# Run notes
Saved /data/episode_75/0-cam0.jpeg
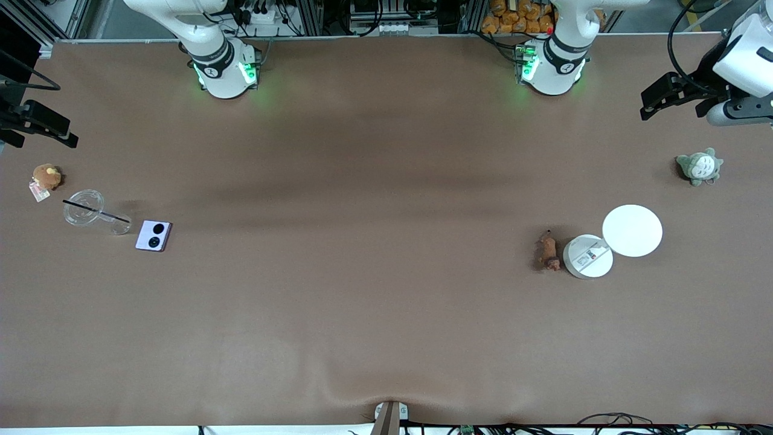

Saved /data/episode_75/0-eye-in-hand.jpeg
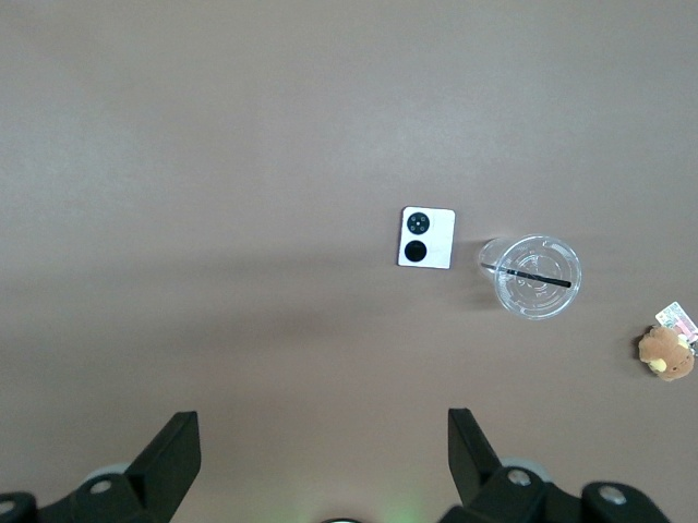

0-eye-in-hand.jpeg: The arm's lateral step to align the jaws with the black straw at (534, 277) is two hundred twenty-four millimetres right.
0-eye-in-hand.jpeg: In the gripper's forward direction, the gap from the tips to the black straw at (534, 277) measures three hundred nineteen millimetres.
